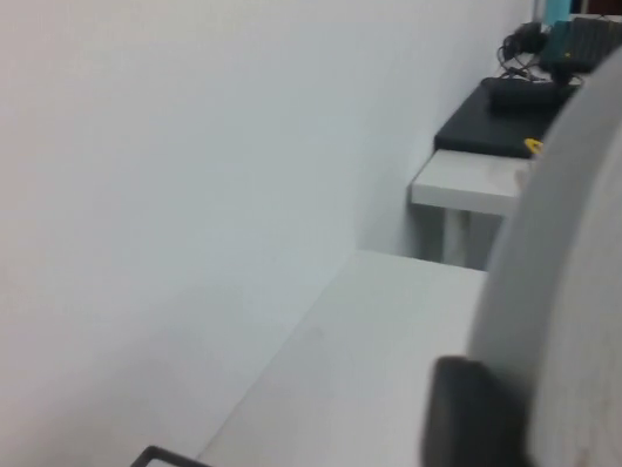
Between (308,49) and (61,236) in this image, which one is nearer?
(61,236)

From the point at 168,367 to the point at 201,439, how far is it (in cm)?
11.1

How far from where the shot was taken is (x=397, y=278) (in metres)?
0.93

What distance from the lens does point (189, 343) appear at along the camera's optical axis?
0.61 m

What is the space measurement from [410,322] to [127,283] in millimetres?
418

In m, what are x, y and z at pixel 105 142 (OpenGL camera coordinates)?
(-0.136, 0.060, -0.470)

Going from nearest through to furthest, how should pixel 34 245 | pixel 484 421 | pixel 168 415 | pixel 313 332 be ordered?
pixel 484 421 < pixel 34 245 < pixel 168 415 < pixel 313 332

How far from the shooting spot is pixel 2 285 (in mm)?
416

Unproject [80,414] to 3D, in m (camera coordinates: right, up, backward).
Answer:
(-0.163, -0.128, -0.501)

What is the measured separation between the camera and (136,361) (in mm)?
550

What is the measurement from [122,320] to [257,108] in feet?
0.75

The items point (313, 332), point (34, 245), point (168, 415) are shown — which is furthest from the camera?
point (313, 332)

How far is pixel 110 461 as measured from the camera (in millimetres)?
545

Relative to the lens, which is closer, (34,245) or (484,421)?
(484,421)

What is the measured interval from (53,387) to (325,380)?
1.139 feet

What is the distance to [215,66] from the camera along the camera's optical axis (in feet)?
1.86

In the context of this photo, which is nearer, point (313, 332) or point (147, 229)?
point (147, 229)

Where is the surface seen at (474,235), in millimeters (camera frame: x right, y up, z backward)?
(266, -3, -1168)

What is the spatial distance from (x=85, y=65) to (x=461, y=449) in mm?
414

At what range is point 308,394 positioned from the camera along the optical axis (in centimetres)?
73.9

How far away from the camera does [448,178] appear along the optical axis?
3.612 feet

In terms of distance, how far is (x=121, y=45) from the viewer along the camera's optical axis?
46.8 centimetres

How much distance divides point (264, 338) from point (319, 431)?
113mm
